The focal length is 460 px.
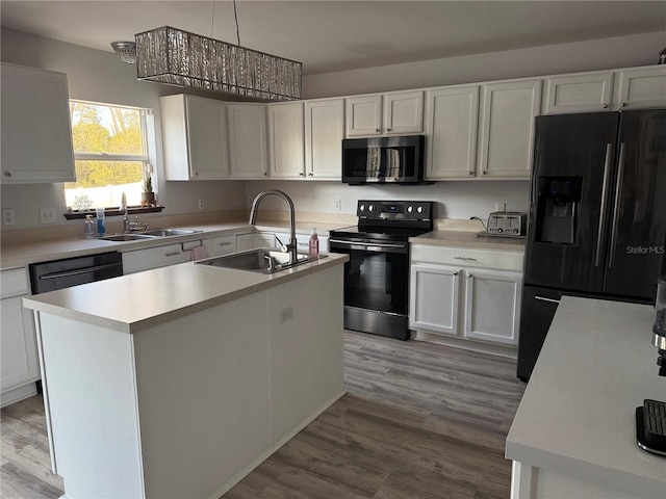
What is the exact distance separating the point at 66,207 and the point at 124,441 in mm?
2552

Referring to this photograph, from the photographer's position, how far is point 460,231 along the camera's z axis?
4.04 meters

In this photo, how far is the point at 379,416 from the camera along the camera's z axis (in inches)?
104

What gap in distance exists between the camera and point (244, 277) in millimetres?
2182

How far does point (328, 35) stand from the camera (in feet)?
10.9

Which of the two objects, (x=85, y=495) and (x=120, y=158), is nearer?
(x=85, y=495)

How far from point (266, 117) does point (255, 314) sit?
9.77 feet

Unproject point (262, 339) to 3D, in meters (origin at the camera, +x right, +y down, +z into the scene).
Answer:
(-0.33, 0.43, 2.17)

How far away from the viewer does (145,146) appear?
4.22 meters

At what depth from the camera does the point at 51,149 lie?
3100mm

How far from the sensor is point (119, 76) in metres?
3.86

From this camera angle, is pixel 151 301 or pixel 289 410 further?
pixel 289 410

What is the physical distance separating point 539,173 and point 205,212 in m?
3.28

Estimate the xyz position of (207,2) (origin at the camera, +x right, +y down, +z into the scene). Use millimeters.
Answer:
(-727, -1433, 2645)

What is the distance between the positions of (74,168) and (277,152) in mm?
1898

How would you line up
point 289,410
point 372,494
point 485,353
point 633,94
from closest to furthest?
point 372,494 → point 289,410 → point 633,94 → point 485,353

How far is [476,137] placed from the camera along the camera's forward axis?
3594 millimetres

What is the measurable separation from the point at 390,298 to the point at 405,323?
0.79ft

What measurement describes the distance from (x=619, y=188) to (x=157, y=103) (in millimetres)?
3769

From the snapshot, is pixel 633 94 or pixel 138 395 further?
pixel 633 94

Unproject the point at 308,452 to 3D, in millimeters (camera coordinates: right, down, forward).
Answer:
(-123, 1025, 2297)

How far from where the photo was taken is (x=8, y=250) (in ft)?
9.87

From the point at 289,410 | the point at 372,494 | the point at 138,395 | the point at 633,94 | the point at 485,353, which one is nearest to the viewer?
the point at 138,395
